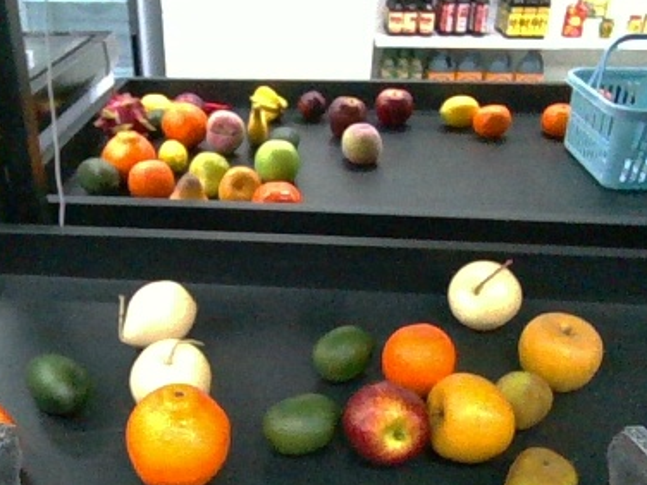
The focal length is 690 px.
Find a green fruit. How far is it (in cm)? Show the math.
Location: (300, 425)
Edges: (265, 436), (340, 411)
Size in pixels = sqrt((340 - 265)^2 + (436 - 411)^2) = 79 px
Real size: about 7.9 cm
Depth = focal length * real size / size in pixels = 690 * 7.9 / 79 = 69.0 cm
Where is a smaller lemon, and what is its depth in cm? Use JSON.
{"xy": [174, 155], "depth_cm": 132.6}
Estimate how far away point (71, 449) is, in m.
0.685
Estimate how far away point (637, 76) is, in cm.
144.9
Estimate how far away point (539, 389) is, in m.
0.690
